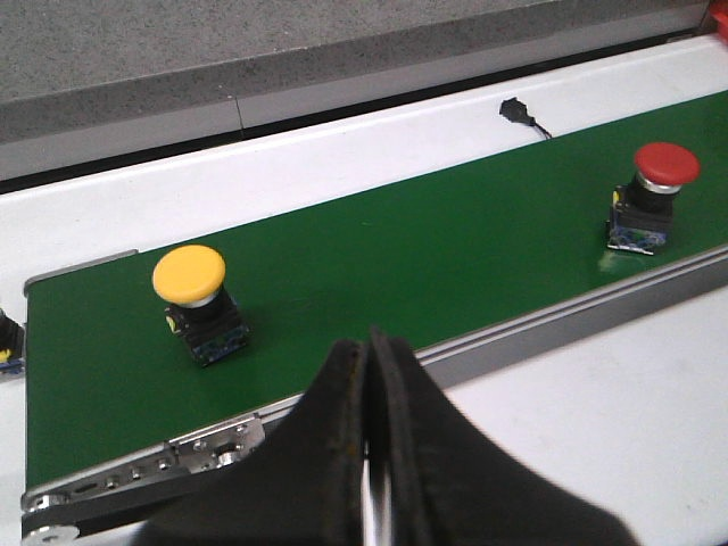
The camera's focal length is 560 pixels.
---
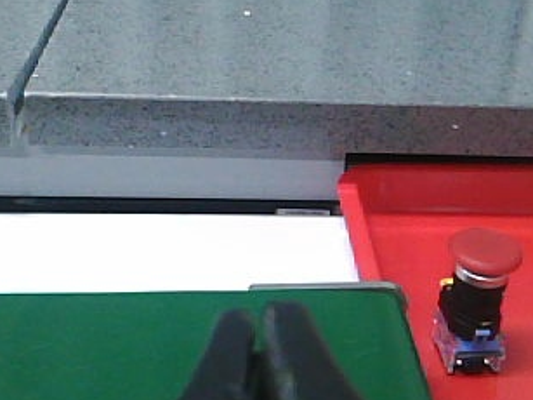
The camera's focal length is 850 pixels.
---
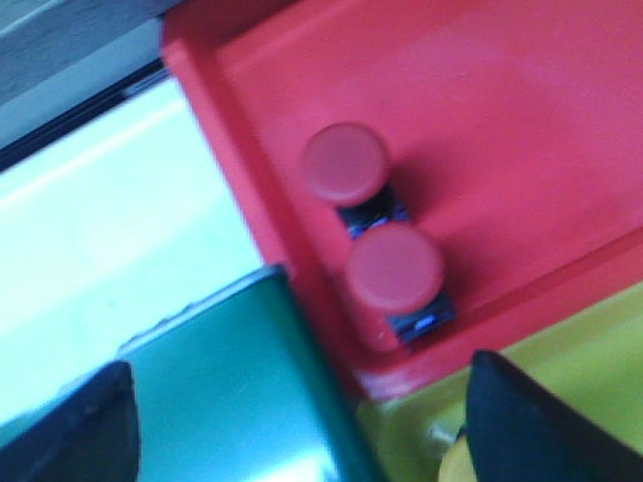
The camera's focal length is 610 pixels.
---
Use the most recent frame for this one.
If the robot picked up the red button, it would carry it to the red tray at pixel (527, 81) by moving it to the right in the frame.
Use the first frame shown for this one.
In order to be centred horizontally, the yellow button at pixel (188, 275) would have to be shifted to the right.
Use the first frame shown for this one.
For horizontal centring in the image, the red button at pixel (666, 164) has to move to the left.
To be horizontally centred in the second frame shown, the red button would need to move left.
